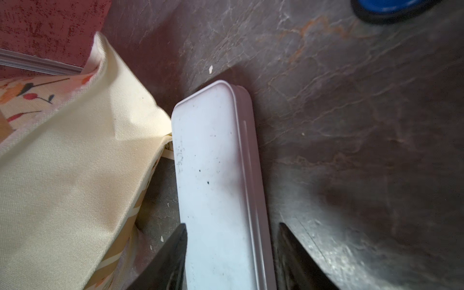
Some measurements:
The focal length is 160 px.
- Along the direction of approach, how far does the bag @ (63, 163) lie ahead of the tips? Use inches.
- 2.3 in forward.
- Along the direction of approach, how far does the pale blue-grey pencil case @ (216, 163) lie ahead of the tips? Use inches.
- 1.7 in forward.
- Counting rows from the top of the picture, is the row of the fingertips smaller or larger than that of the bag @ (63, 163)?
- The row number is larger for the fingertips.
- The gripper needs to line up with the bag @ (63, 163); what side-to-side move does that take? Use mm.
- Around 152 mm left.
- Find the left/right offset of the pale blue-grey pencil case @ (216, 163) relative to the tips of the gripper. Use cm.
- 1.1 cm left, roughly.
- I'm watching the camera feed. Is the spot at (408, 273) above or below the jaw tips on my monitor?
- In the photo, the spot at (408, 273) is below the jaw tips.
